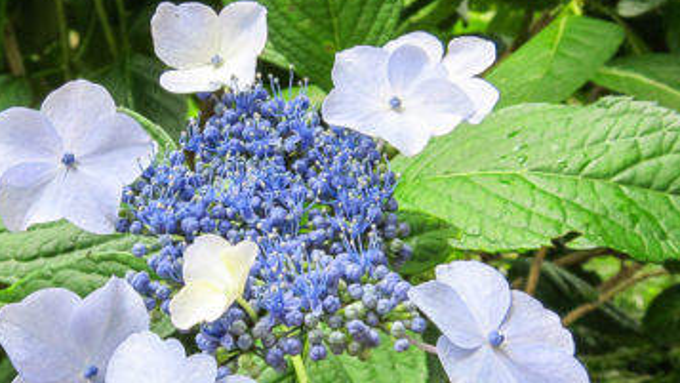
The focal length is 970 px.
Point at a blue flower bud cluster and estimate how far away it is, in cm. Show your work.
Position in the image: (288, 223)
Opposite edges: (181, 147), (406, 334)
Size in pixels = √((406 - 181)² + (334 - 147)²) = 293 px
Real size ≈ 6.7 cm
Distance from the camera = focal length × real size / size in pixels = 970 × 6.7 / 293 = 22.2 cm
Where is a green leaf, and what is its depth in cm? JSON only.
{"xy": [597, 181], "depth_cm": 21.9}
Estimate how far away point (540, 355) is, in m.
0.194
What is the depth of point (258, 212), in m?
0.225
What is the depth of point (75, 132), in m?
0.226
